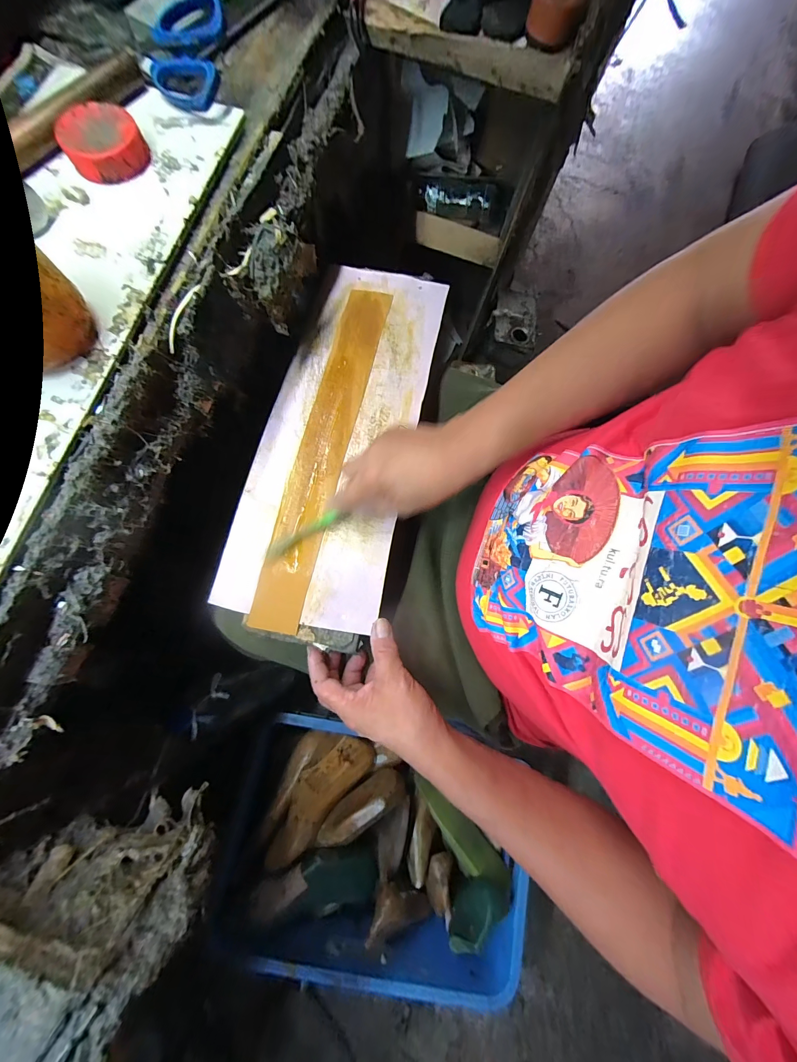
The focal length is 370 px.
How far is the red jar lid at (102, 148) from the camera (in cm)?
32.9
